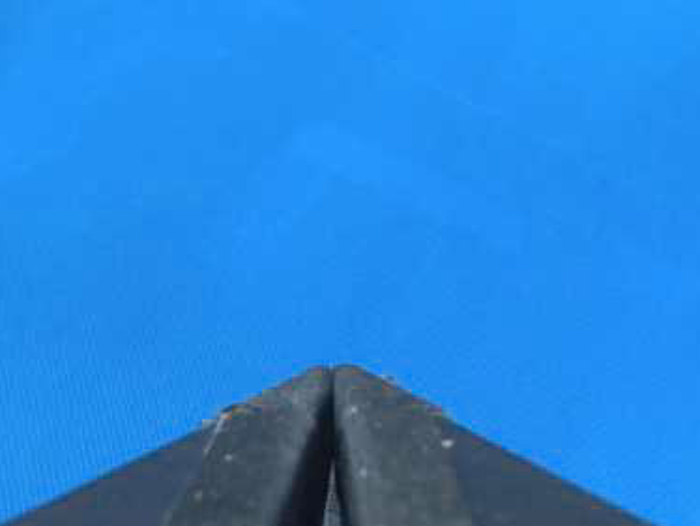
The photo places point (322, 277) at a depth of 12 inches.
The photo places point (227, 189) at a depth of 12 inches.
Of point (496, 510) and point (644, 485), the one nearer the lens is point (496, 510).
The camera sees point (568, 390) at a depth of 11 inches.
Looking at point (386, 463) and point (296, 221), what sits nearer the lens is point (386, 463).
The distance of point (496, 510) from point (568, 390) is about 8 inches.
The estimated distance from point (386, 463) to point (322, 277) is 8 inches.
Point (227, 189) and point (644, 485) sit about 5 inches from each other.
